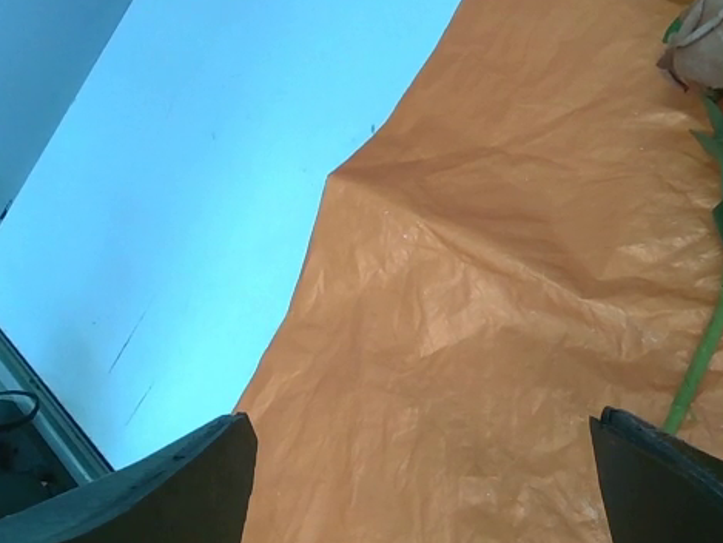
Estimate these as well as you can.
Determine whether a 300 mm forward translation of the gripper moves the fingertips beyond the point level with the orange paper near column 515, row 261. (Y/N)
Y.

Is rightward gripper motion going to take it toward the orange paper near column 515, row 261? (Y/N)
Y.

